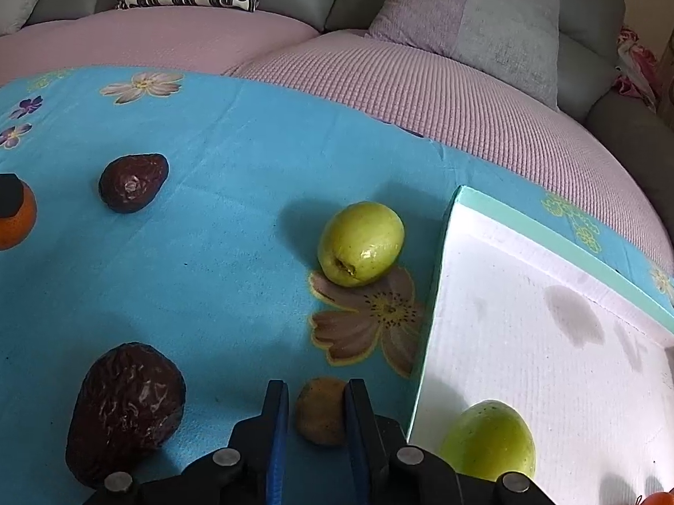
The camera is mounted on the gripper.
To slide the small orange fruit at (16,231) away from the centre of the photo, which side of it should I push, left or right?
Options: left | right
right
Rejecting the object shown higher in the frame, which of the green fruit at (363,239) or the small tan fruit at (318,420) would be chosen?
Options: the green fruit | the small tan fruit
the small tan fruit
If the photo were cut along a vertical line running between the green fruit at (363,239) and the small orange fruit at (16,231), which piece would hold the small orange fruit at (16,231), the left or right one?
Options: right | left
left
